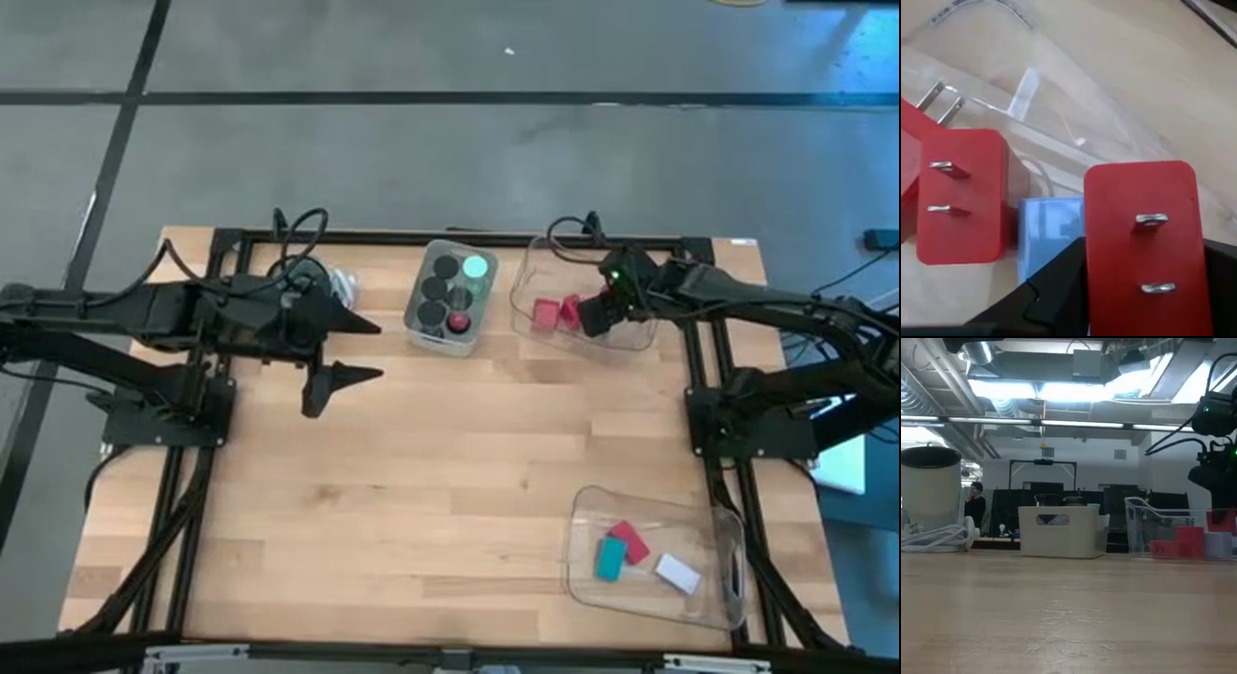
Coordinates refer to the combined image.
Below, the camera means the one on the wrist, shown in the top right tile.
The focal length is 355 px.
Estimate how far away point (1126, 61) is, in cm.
19.1
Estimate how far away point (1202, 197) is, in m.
0.181
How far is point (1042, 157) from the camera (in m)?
0.180
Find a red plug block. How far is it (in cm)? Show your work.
Location: (1146, 258)
Edges: (1087, 266), (1204, 257)
Size in the image = √((1204 - 1087)² + (266 - 257)²) = 117 px
True size ≈ 2.8 cm
Depth = focal length × true size / size in the image = 355 × 2.8 / 117 = 8.5 cm
